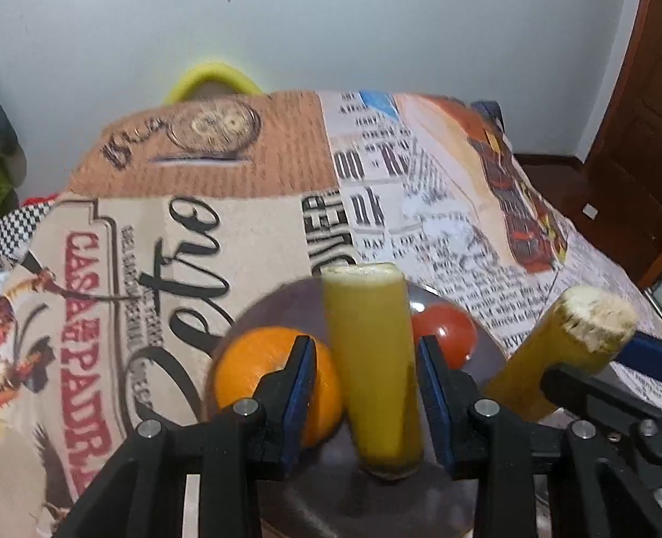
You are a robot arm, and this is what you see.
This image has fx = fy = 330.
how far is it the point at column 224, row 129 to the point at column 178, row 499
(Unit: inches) 16.5 in
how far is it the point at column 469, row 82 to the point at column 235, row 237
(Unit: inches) 53.2 in
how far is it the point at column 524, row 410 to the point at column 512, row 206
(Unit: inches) 10.8 in
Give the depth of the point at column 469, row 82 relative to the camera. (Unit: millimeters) 1174 mm
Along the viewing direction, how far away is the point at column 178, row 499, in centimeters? 6.0 cm
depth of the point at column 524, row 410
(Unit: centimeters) 12.2 cm
